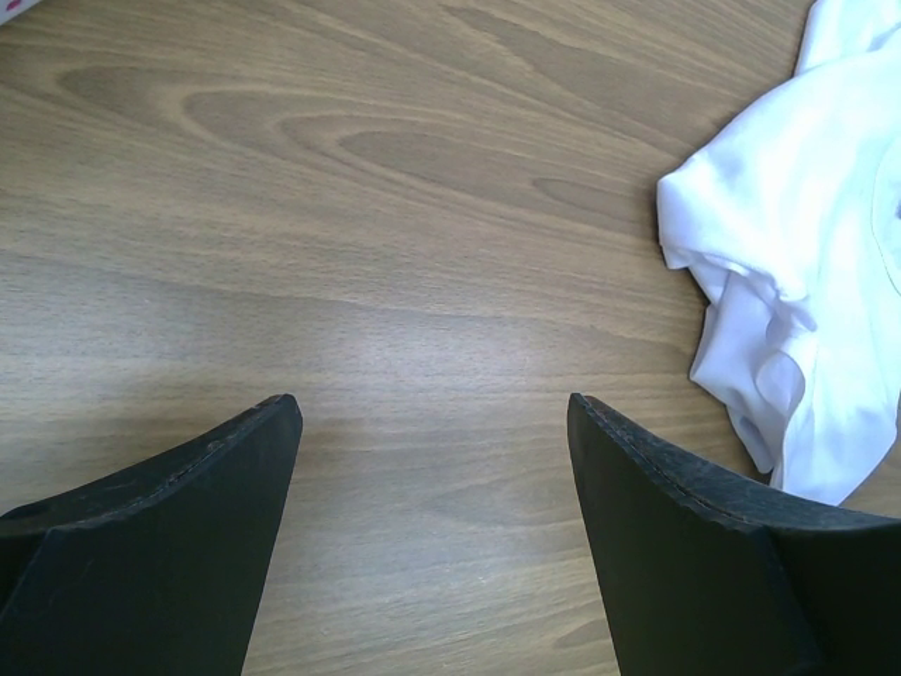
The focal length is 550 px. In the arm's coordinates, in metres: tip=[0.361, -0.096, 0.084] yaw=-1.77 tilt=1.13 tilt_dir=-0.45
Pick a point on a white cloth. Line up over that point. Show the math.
White cloth: at (780, 217)
Where the gripper would land: (352, 417)
Gap right in the picture ≈ 0.223 m
Gap up in the picture ≈ 0.110 m
Picture right, in the arm's axes = (cos(yaw), sin(yaw)) = (cos(-1.77), sin(-1.77)) = (-0.198, -0.980)
Picture up, in the arm's axes = (-sin(yaw), cos(yaw)) = (0.980, -0.198)
Move = gap right · picture right + gap up · picture up = 0.223 · (-0.198, -0.980) + 0.110 · (0.980, -0.198) = (0.064, -0.240) m
New position = tip + move = (0.361, -0.096) + (0.064, -0.240) = (0.425, -0.336) m
Distance to move = √(0.064² + (-0.240)²) = 0.248 m
Lined up to begin with (within 0.02 m)? 0.248 ≥ 0.02, so no
